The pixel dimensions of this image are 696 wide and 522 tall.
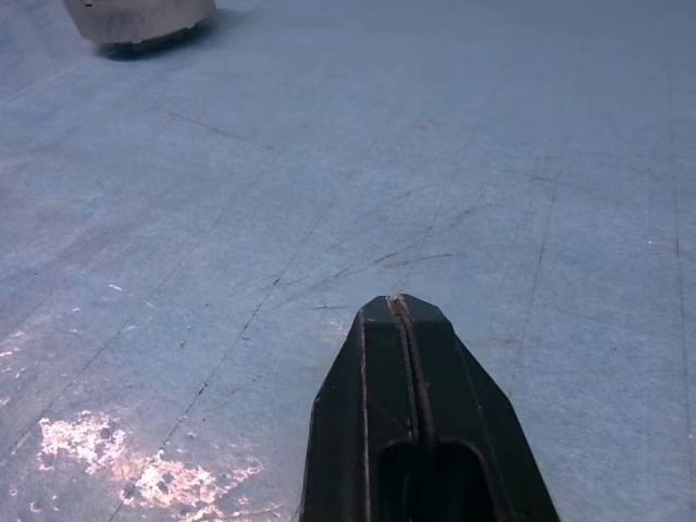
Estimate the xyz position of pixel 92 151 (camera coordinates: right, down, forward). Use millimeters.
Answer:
(-121, -53, 206)

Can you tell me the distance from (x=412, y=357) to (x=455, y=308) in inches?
2.20

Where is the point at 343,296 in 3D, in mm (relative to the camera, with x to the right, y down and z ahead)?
(0, 11, 130)

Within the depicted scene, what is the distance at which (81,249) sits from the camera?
0.516ft

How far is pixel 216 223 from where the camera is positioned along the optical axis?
16.0cm

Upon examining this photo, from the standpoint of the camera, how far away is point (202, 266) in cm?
14.6

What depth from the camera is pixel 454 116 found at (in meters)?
0.19

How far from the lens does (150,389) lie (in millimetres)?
115

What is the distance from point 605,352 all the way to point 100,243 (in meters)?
0.17

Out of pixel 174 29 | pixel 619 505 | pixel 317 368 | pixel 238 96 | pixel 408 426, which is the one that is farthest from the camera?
pixel 174 29

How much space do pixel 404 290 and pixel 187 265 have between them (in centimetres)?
7.4

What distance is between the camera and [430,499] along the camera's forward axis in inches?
2.43

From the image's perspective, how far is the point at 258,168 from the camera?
0.18 metres

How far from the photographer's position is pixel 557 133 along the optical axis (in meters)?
0.18

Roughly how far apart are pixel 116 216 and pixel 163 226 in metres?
0.02

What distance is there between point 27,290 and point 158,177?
67 mm

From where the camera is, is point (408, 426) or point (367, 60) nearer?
point (408, 426)

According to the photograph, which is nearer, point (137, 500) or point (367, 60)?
point (137, 500)

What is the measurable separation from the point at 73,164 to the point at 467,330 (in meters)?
0.19

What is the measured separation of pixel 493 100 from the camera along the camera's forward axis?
0.652 ft

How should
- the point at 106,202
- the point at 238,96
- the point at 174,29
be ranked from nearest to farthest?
the point at 106,202
the point at 238,96
the point at 174,29

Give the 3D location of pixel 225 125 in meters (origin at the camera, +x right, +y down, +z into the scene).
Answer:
(-0.057, -0.066, 0.209)
